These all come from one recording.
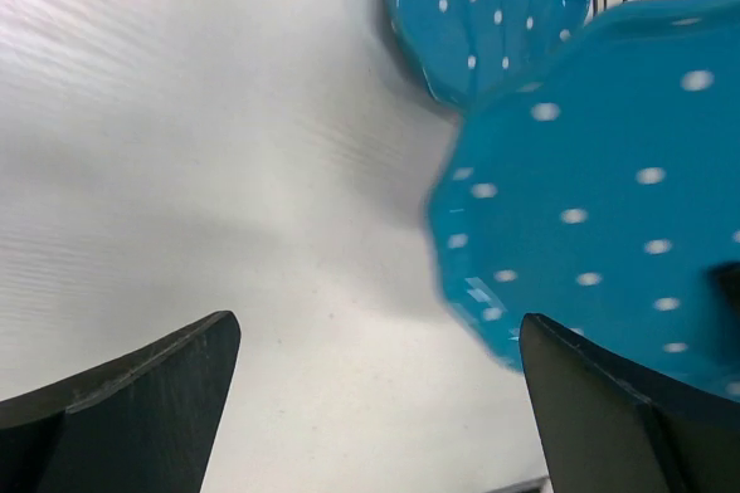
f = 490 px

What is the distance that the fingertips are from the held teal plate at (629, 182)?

about 11.6 cm

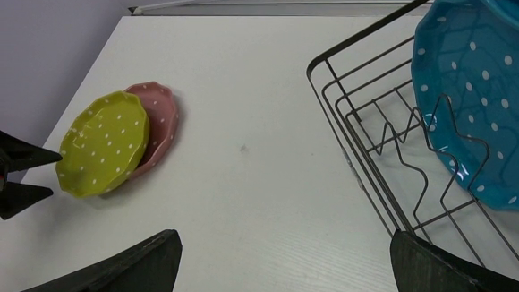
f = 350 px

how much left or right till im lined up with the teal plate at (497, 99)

17.8 cm to the right

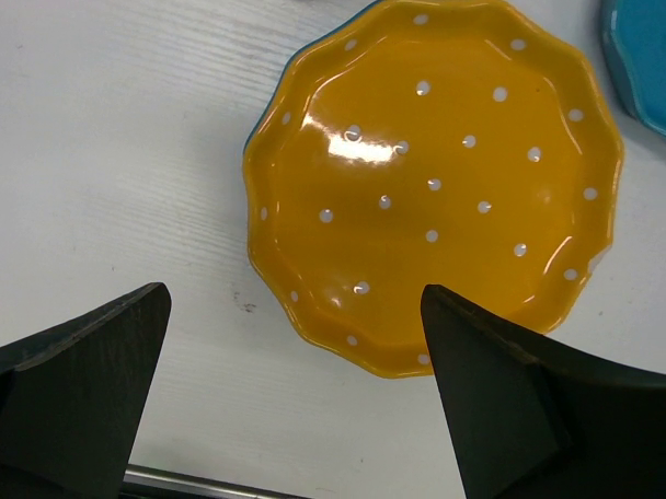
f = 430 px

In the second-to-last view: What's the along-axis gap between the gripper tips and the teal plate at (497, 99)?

about 16.6 cm

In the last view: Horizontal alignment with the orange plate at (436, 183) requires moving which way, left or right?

right

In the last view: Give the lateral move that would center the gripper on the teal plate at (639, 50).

18.0 cm to the right

